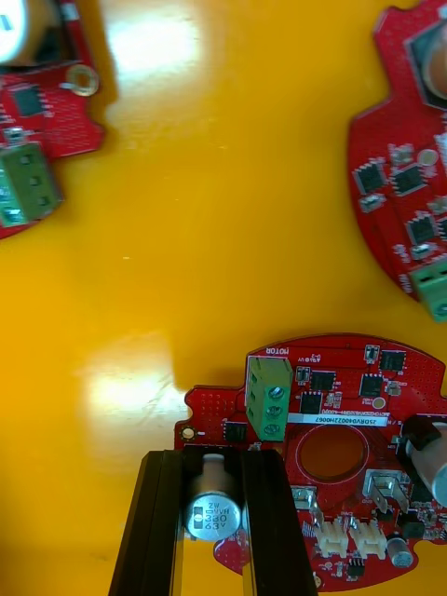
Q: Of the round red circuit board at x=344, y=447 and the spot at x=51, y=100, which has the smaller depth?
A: Between the round red circuit board at x=344, y=447 and the spot at x=51, y=100, the one closer to the camera is the spot at x=51, y=100.
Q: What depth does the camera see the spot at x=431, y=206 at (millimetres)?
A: The distance between the lens and the spot at x=431, y=206 is 90 millimetres.
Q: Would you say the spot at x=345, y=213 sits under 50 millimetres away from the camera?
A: no
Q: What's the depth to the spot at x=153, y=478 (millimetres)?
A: The estimated depth of the spot at x=153, y=478 from the camera is 91 millimetres.
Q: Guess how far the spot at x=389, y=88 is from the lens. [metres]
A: The depth of the spot at x=389, y=88 is 0.084 metres.
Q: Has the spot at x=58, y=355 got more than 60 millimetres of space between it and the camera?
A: yes
